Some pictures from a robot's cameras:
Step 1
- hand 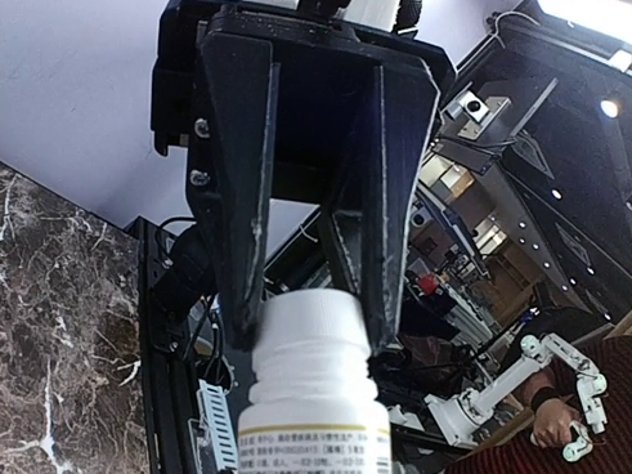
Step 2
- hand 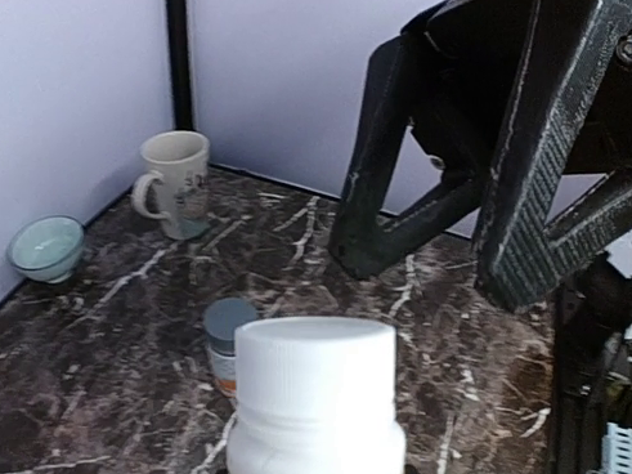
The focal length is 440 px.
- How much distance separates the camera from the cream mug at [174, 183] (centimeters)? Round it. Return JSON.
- {"result_cm": 56}
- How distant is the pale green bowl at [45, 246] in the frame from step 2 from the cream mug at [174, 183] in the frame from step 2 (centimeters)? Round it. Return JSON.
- {"result_cm": 22}
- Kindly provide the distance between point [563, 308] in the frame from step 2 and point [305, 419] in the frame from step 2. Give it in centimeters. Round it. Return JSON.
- {"result_cm": 62}
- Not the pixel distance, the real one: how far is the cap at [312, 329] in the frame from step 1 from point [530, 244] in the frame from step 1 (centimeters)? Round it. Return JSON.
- {"result_cm": 580}
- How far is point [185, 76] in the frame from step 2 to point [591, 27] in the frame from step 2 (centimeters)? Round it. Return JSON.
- {"result_cm": 81}
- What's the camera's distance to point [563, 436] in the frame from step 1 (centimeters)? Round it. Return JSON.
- {"result_cm": 77}
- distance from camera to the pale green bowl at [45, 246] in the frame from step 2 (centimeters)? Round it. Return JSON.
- {"result_cm": 55}
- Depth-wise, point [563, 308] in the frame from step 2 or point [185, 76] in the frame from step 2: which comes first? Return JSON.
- {"result": "point [563, 308] in the frame from step 2"}
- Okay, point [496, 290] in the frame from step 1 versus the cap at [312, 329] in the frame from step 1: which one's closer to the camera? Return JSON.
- {"result": "cap at [312, 329] in the frame from step 1"}
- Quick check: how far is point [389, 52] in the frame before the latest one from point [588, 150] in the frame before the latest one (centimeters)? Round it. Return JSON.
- {"result_cm": 486}
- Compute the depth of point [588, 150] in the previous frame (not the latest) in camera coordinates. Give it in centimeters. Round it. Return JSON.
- {"result_cm": 397}
